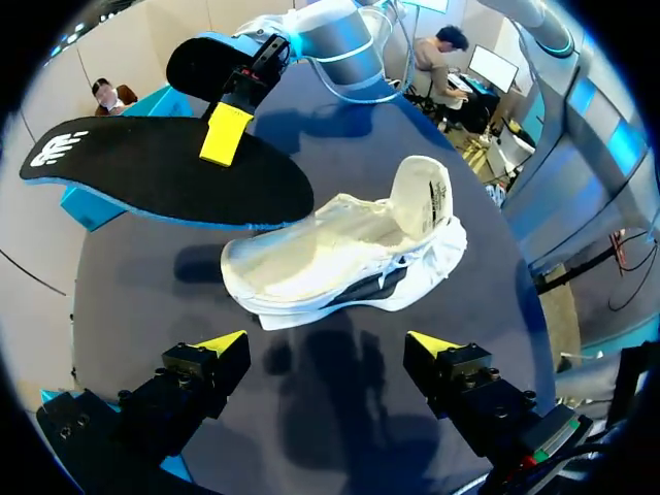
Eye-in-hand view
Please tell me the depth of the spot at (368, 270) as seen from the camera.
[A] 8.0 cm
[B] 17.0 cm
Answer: B
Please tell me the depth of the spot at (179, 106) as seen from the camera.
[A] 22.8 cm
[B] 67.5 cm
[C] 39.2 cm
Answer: C
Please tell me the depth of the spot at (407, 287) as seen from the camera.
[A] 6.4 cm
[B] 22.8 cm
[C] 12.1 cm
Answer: B
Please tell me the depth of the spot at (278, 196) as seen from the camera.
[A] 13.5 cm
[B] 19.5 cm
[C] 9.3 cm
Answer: A
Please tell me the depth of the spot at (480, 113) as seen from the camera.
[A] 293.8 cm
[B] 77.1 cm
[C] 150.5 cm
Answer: C
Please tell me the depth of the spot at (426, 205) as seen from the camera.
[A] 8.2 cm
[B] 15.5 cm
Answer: B
